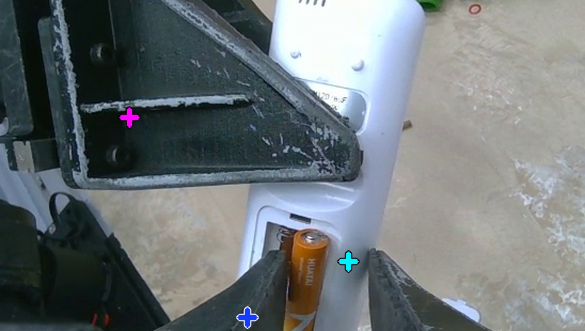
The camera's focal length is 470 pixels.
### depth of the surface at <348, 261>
roughly 0.142 m

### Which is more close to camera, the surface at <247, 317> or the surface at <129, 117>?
the surface at <247, 317>

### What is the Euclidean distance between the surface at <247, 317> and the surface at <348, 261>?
roughly 0.059 m

